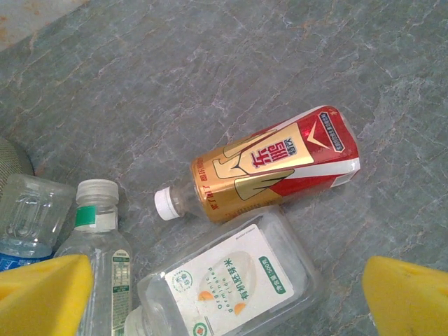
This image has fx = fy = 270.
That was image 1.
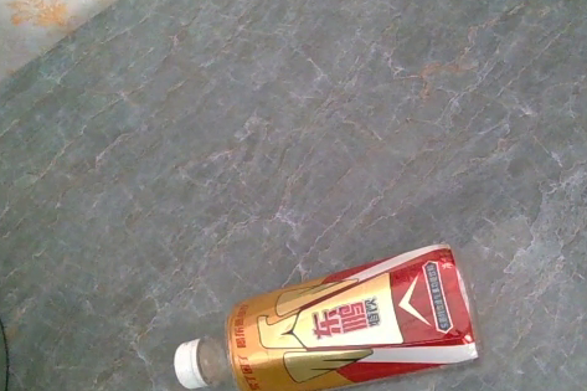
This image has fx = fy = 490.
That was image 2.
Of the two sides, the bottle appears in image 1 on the right.
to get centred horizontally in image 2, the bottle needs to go left.
